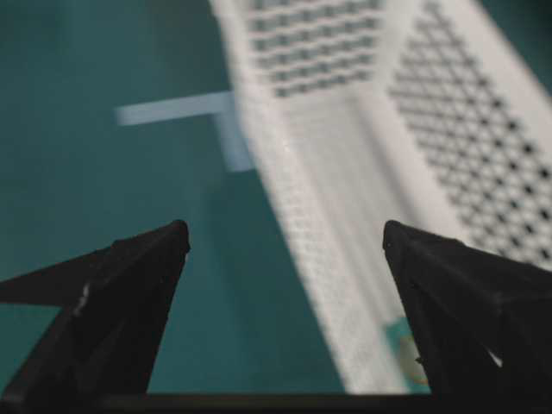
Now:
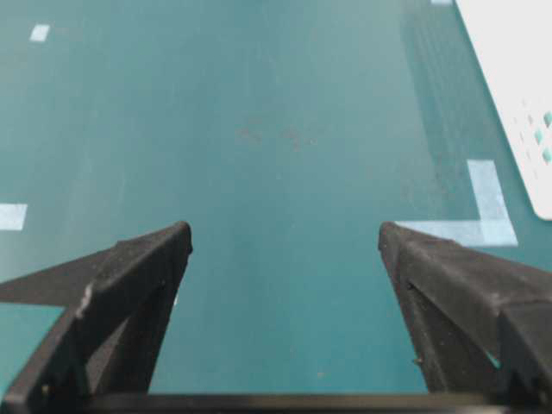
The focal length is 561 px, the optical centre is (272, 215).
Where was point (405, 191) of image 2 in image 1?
out of view
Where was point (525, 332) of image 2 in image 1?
on the gripper
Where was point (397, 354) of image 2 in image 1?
out of view
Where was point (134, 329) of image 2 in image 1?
on the gripper
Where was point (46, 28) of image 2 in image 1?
out of view
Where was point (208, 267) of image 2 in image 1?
out of view
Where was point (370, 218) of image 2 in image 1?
out of view
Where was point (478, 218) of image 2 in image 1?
out of view
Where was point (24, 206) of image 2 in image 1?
out of view
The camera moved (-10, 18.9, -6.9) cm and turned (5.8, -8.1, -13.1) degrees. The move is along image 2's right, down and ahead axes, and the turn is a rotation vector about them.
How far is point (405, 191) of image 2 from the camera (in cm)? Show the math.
Same point in image 1: out of view, so can't triangulate
Depth by eye ≈ 35.7 cm
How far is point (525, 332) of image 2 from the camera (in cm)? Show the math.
Same point in image 1: it moves with the camera, so can't triangulate
Depth by eye ≈ 8.0 cm
